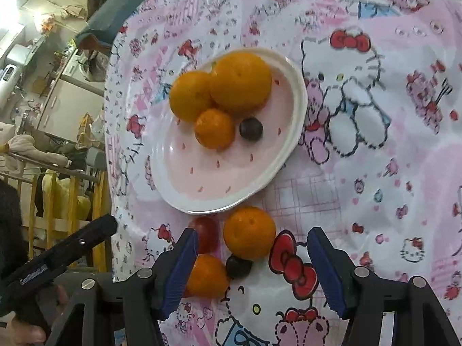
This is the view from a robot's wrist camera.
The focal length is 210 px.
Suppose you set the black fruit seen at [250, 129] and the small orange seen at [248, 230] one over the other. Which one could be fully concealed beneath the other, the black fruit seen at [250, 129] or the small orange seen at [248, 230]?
The black fruit
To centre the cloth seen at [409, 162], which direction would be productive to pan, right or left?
Right
